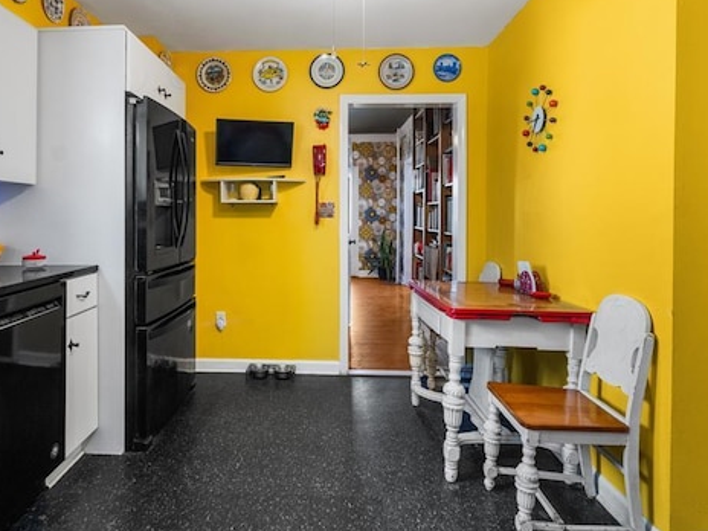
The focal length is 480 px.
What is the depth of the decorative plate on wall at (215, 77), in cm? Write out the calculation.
Endpoints: (213, 56), (213, 93)
Real span ≈ 28.2 cm
Span in pixels = 93 - 56 = 37 px
Depth = focal length × real span / span in pixels = 480 × 28.2 / 37 = 365.8 cm
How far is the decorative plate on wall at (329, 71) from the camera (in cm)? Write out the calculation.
Endpoints: (327, 52), (327, 89)
Real span ≈ 27.9 cm
Span in pixels = 89 - 52 = 37 px
Depth = focal length × real span / span in pixels = 480 × 27.9 / 37 = 361.9 cm
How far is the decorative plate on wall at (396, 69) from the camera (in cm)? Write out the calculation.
Endpoints: (396, 53), (396, 90)
Real span ≈ 28.2 cm
Span in pixels = 90 - 53 = 37 px
Depth = focal length × real span / span in pixels = 480 × 28.2 / 37 = 365.8 cm
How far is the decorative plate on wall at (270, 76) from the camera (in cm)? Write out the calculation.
Endpoints: (251, 74), (288, 74)
Real span ≈ 27.6 cm
Span in pixels = 288 - 251 = 37 px
Depth = focal length × real span / span in pixels = 480 × 27.6 / 37 = 358.1 cm
